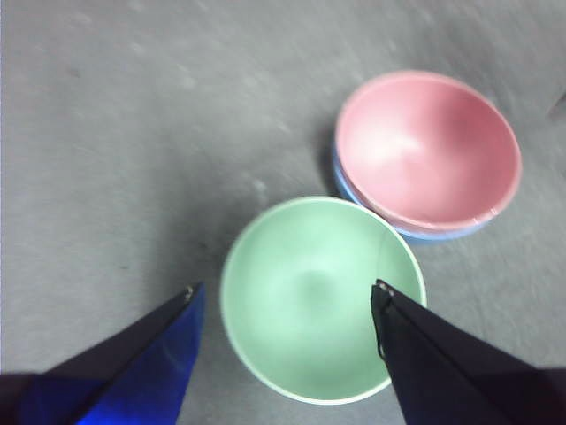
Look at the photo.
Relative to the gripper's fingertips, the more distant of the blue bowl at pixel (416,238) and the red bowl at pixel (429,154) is the red bowl.
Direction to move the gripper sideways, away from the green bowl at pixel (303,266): left.
